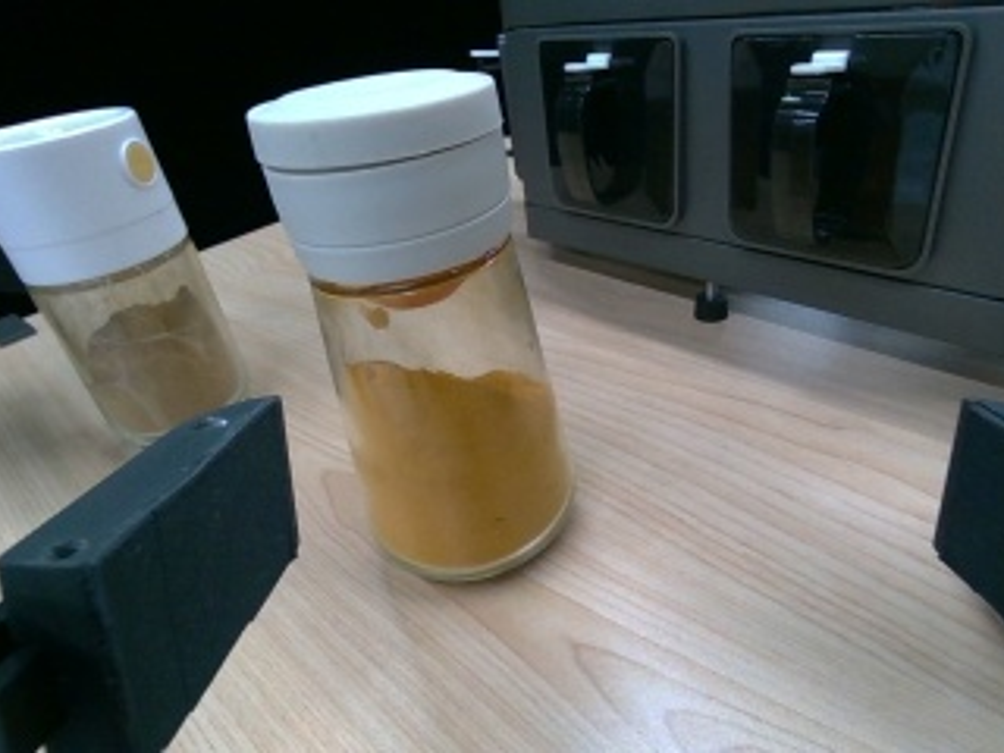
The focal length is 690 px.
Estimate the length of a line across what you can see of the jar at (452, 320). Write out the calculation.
Actual size ≈ 5.0 cm
Edge pixels: (327, 346), (527, 306)
Size in pixels = √((527 - 327)² + (346 - 306)²) = 204 px
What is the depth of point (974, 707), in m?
0.148
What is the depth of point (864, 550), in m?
0.189
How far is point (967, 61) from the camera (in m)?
0.198
